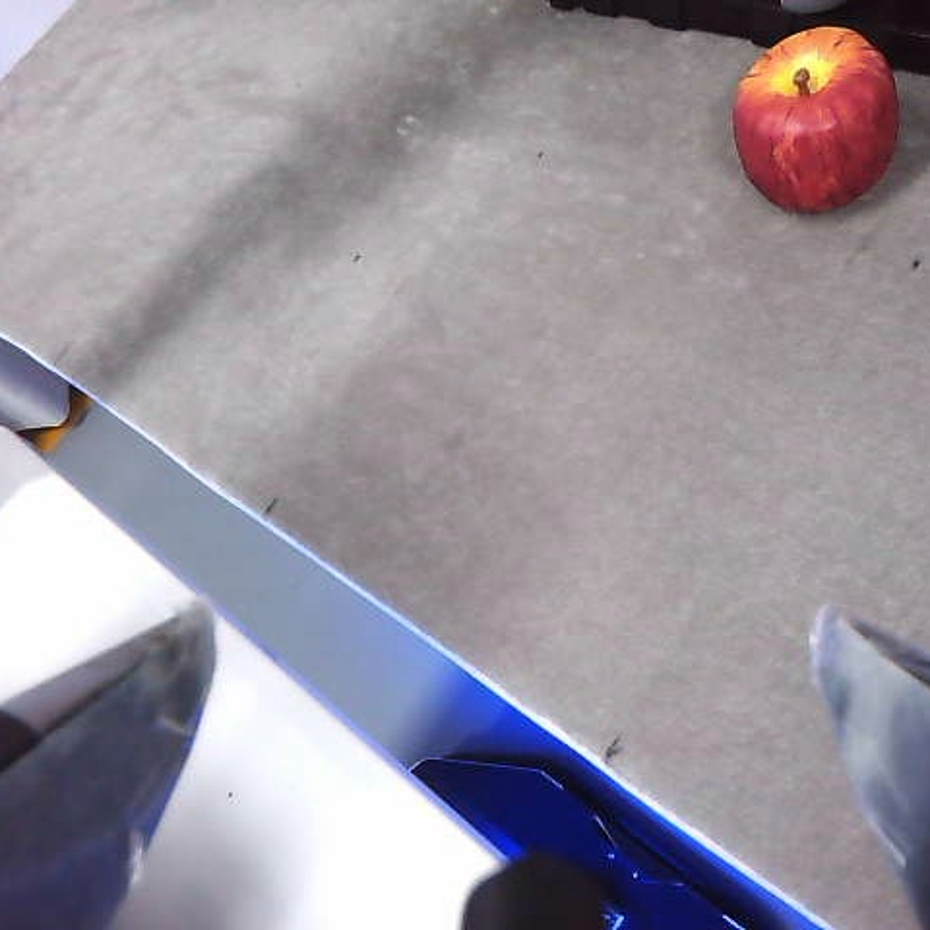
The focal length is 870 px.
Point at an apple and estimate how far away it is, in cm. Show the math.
Position in the image: (814, 117)
Edges: (733, 120), (899, 120)
Span in pixels = 899 - 733 = 166 px
Real span ≈ 6.9 cm
Distance = focal length × real span / span in pixels = 870 × 6.9 / 166 = 36.2 cm
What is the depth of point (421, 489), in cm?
42.7
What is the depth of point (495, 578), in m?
0.392
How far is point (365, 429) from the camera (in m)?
0.455
